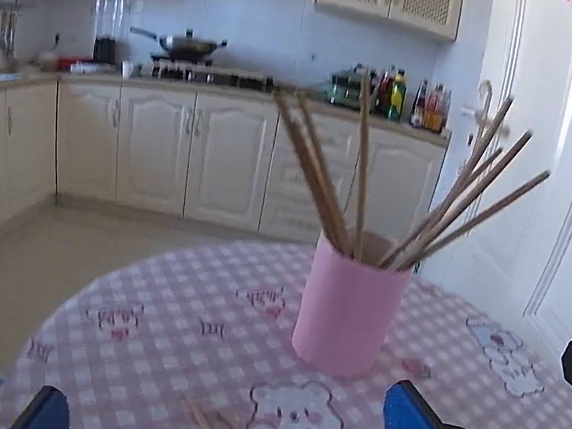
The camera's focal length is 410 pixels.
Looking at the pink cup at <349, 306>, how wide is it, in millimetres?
77mm
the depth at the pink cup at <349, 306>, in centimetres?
29.8cm
